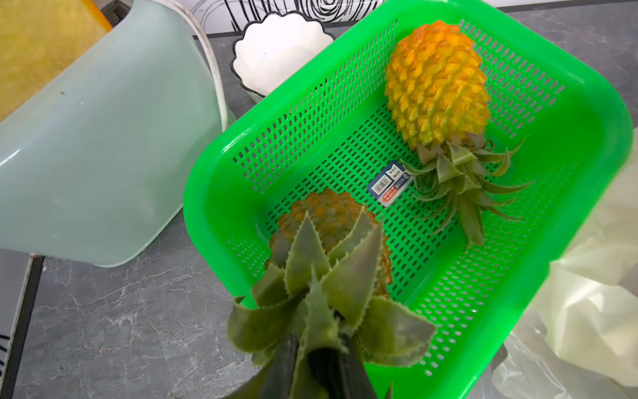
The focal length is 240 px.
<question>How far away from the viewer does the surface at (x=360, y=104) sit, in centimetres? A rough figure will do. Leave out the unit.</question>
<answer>33</answer>
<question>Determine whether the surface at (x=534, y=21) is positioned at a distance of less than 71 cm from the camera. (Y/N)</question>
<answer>Y</answer>
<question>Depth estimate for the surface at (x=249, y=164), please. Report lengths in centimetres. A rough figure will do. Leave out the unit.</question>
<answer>25</answer>
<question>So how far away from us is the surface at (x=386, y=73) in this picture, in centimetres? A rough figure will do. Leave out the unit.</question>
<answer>30</answer>
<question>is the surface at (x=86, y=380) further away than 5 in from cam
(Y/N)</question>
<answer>Y</answer>
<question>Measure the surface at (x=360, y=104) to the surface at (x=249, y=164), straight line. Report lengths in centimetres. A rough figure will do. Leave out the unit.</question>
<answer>17</answer>
